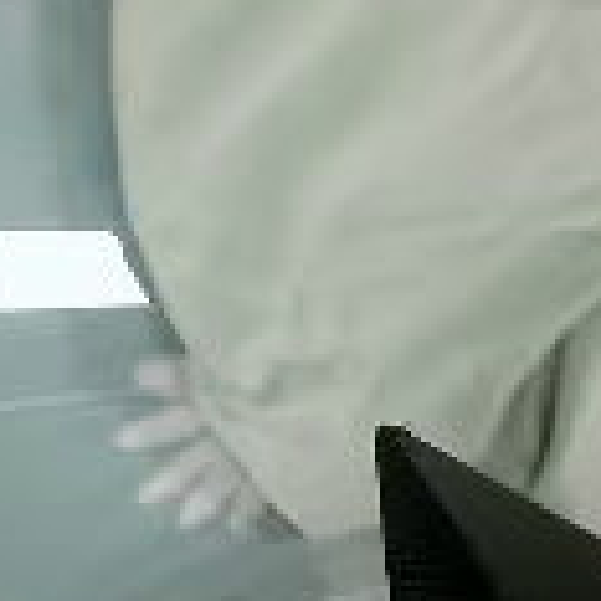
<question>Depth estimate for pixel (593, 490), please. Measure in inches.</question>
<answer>Pixel (593, 490) sits about 18.1 in away.</answer>
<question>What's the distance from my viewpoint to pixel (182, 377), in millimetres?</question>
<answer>Roughly 325 mm from the viewpoint.</answer>
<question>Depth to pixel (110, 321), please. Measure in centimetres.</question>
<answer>Roughly 30.0 cm from the viewpoint.</answer>
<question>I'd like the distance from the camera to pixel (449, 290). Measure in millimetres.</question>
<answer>About 366 mm.</answer>
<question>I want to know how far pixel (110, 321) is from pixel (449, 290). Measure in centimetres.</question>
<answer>That's roughly 11.2 cm.</answer>
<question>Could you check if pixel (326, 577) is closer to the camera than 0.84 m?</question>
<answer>yep</answer>
